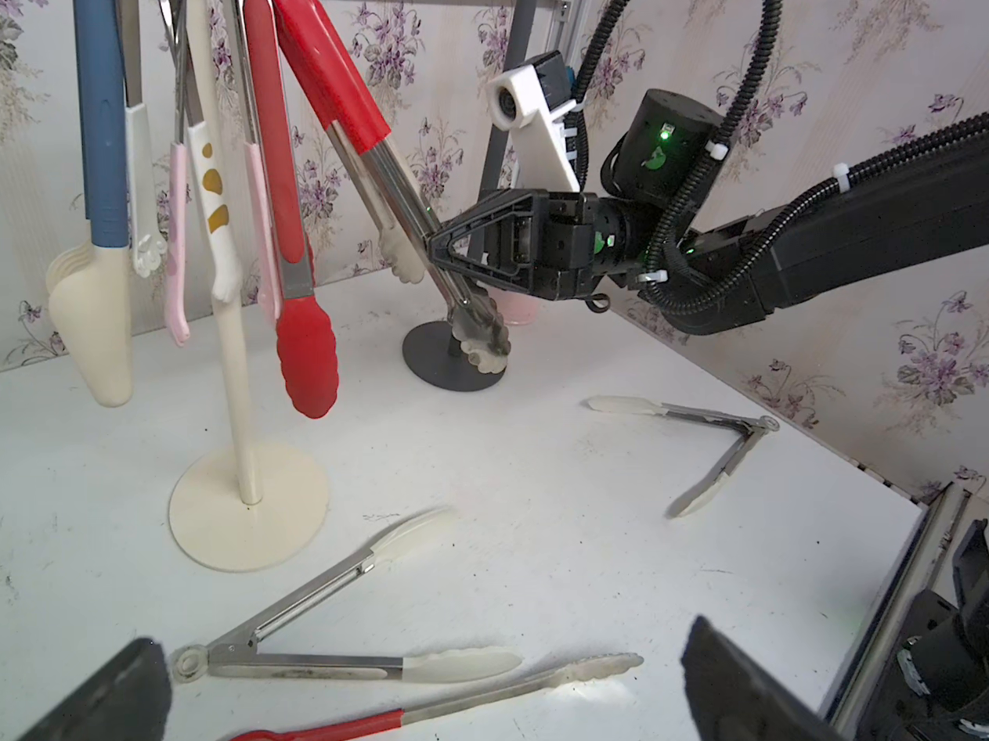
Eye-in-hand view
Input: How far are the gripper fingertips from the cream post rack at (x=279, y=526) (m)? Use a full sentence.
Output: The distance separating the cream post rack at (x=279, y=526) from the fingertips is 0.407 meters.
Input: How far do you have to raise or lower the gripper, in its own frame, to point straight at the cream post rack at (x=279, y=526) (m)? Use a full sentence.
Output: For the arm to point straight at the cream post rack at (x=279, y=526), its up/down shift in the tool frame is 0.246 meters down.
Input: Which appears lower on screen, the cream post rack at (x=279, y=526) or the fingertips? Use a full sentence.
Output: The fingertips are lower in the photo.
